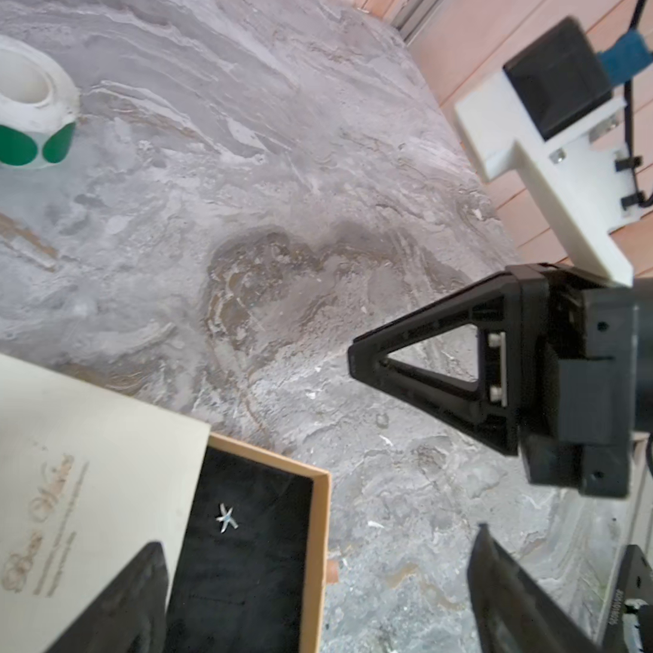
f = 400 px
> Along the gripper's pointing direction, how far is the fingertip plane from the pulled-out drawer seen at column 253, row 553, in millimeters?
approximately 65mm
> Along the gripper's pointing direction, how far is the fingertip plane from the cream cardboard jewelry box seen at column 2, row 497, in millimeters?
approximately 29mm
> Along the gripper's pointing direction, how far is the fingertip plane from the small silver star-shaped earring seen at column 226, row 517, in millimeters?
approximately 71mm
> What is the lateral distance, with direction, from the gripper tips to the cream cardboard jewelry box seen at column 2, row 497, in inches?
left 4.0in
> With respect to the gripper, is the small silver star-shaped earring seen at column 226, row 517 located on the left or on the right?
left
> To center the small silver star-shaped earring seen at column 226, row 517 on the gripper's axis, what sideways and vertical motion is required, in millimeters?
left 44mm and down 77mm
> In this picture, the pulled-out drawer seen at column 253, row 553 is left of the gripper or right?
left
